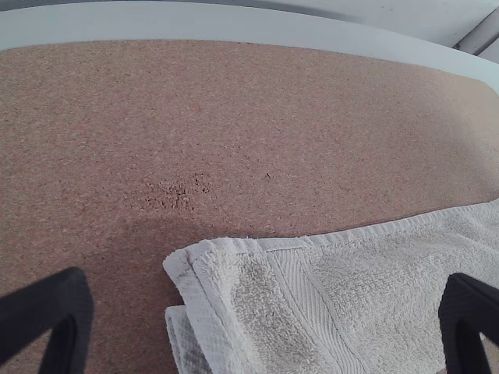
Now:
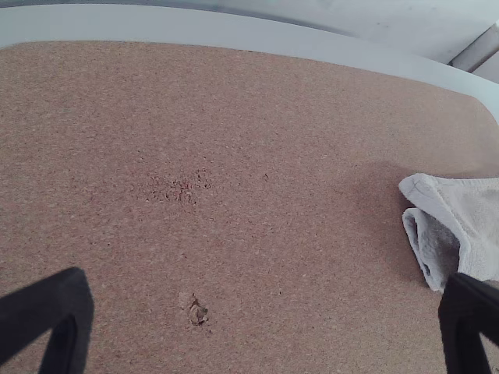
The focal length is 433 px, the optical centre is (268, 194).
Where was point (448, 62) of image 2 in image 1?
[454, 45]
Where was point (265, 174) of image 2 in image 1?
[267, 174]
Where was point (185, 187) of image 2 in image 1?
[182, 192]
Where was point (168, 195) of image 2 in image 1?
[163, 203]
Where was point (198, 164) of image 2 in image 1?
[195, 167]
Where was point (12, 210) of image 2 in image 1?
[3, 227]
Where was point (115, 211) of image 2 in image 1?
[109, 222]
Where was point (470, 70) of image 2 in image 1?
[477, 52]
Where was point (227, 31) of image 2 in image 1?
[224, 23]
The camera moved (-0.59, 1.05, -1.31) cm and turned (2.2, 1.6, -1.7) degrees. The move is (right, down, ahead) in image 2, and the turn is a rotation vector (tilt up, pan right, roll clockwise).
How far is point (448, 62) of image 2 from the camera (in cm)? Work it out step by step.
In image 1: (454, 45)
Lens distortion: too large to triangulate
Estimated depth ≈ 109.0 cm
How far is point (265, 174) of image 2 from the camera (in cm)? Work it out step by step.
In image 1: (267, 174)
Lens distortion: small
Corrected for the turn = (267, 174) rotated by (-2.2, -1.6, 1.7) degrees = (255, 190)
Disparity in y = 190 − 174 = 16 px
Pixels from centre = 190 − 194 = -4 px
Depth = (focal length × move down − pixels from centre × move ahead) / disparity = (433 × 1.05 − (-4) × (-1.31)) / 16 = (454.65 − 5.24) / 16 = 449.41 / 16 = 28.1 cm
